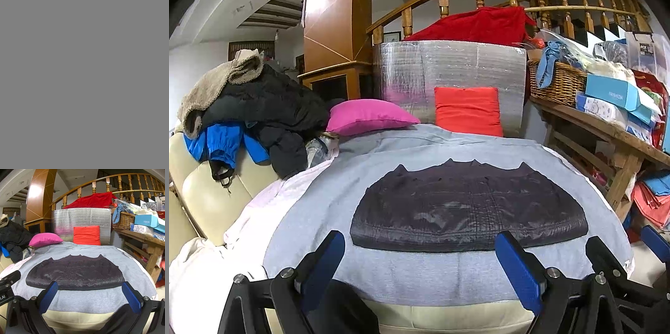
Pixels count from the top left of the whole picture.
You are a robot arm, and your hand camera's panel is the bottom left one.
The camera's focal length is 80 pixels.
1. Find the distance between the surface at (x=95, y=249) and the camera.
Estimated at 85.5 centimetres.
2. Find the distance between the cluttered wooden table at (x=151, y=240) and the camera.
Estimated at 41.3 centimetres.
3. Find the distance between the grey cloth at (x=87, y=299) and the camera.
Estimated at 28.4 centimetres.
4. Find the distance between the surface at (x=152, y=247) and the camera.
Estimated at 46.9 centimetres.
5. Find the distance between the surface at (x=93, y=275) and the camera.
Estimated at 34.6 centimetres.
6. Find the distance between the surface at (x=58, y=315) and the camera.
Estimated at 24.3 centimetres.
